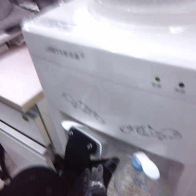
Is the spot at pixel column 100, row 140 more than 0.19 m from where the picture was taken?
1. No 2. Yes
2
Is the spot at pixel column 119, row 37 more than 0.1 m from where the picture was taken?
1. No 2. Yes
2
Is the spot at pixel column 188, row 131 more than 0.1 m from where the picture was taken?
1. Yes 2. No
1
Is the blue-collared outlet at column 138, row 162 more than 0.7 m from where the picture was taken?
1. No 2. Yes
1
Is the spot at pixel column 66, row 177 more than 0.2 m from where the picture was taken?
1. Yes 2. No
1
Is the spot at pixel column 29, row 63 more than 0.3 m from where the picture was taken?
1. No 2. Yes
2
